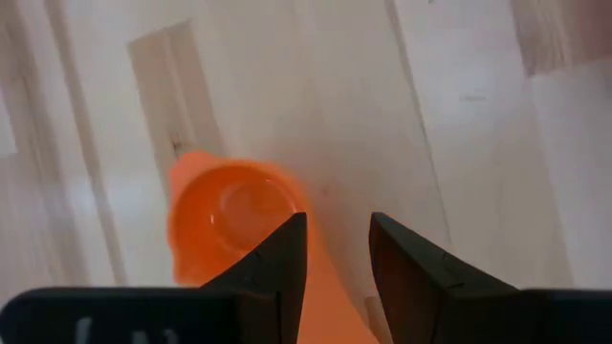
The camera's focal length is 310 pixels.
### Let me know the depth of the spot at (x=539, y=64). In centimeters, please. Reply in plain English.
Approximately 12.2 centimetres.

### how far behind the spot at (x=310, y=40), depth-wise, is the spot at (x=114, y=86) (centimeters)? Reply in plain English.
The spot at (x=114, y=86) is 2.3 centimetres farther back.

### camera to the spot at (x=257, y=190) distance pls
In centimeters, please. Reply in plain English.
Roughly 14.4 centimetres.

### Is the spot at (x=312, y=326) nearer than 5.8 centimetres to the camera or not?
Nope

### Is the spot at (x=291, y=120) in excess of 8 centimetres from the lens?
Yep

### Depth reading at the spot at (x=331, y=246) (centimeters)? Reply in plain English.
I'd estimate 14.3 centimetres.

